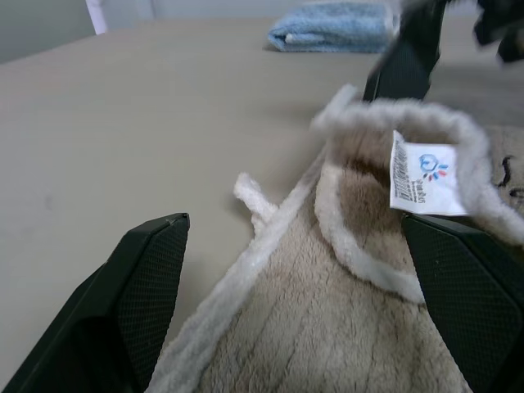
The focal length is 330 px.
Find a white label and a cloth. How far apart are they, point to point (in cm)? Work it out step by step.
White label: at (419, 173), depth ≈ 11.7 cm
Cloth: at (327, 320), depth ≈ 11.9 cm
Gap in the image plane ≈ 6.3 cm
Depth gap = 11.9 - 11.7 = 0.2 cm
Total distance = √(gap in the image plane² + depth gap²) = √(6.3² + 0.2²) = 6.3 cm
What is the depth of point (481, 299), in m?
0.067
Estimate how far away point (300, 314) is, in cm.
12.2
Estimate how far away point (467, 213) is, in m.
0.110
